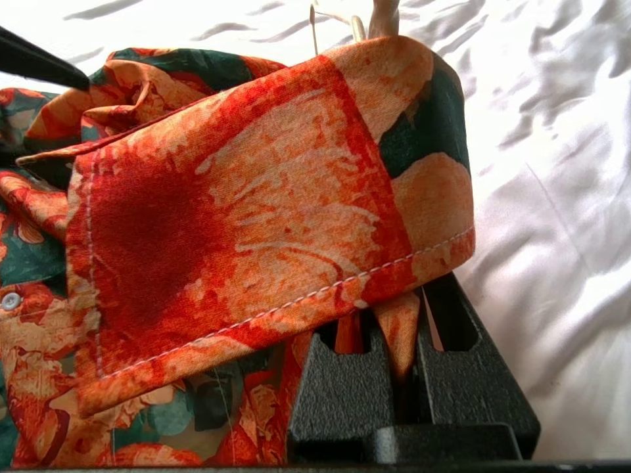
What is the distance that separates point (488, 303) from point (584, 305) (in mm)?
57

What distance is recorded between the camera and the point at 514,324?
246 mm

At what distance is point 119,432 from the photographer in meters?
0.26

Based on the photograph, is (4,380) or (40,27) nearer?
(4,380)

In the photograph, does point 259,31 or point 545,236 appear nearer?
point 545,236

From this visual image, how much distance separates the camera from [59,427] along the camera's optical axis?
274 millimetres

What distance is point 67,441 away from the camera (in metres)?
0.27

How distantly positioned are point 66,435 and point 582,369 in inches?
12.18

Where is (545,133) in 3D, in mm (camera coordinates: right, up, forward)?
(177, 79, 310)

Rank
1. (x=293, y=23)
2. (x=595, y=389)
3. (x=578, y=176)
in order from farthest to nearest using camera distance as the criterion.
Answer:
(x=293, y=23)
(x=578, y=176)
(x=595, y=389)

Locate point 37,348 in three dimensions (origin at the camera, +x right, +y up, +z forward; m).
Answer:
(-0.189, -0.077, 0.303)

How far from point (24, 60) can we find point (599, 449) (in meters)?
0.41

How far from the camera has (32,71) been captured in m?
0.28

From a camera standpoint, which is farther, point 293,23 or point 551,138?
point 293,23

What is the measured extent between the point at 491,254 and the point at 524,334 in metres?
0.06

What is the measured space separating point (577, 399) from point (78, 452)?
0.29 metres

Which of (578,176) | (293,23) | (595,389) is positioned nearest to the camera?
(595,389)

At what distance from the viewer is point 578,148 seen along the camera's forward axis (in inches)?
11.73

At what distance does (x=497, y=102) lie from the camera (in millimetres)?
333

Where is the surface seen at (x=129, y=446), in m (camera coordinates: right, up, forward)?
(-0.109, -0.124, 0.257)

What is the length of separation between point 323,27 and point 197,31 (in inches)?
5.25

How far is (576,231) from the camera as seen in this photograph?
26.6 cm

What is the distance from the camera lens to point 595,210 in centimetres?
27.1
